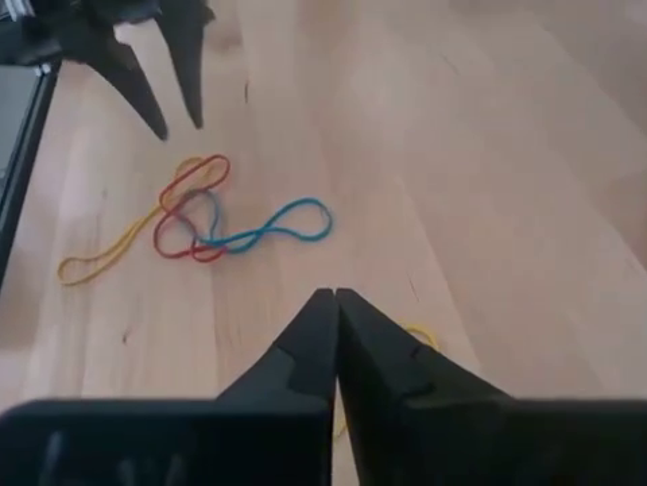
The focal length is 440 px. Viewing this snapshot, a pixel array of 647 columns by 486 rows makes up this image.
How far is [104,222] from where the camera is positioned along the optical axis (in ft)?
1.13

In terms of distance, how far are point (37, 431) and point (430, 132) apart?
0.31 metres

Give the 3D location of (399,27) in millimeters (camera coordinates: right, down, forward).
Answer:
(66, -187, 382)

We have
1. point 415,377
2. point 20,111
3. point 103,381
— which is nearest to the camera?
point 415,377

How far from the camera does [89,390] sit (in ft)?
0.87

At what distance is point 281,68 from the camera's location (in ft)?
1.29

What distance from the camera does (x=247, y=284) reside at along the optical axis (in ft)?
0.92

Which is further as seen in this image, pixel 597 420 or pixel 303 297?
pixel 303 297

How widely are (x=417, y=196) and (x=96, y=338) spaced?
23.3 centimetres

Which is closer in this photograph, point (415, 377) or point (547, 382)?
point (415, 377)

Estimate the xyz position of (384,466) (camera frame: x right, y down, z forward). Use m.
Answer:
(0.010, 0.037, 0.073)

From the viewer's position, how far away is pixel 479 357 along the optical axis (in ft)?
0.74

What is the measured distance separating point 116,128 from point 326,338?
1.341 ft

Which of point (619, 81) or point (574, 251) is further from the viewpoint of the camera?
point (619, 81)

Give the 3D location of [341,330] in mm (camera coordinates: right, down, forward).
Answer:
(4, 18, 90)

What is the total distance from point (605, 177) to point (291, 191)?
193 millimetres

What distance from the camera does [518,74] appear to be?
12.59 inches

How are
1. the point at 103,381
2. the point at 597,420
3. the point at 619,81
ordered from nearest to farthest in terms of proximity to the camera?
the point at 597,420 → the point at 103,381 → the point at 619,81

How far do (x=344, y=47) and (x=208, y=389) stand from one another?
30.4 cm

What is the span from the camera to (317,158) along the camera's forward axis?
1.061 ft

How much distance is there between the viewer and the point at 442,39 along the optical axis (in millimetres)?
361

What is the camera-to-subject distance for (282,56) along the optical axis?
40.4 centimetres

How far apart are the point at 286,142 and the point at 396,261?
13.9 centimetres
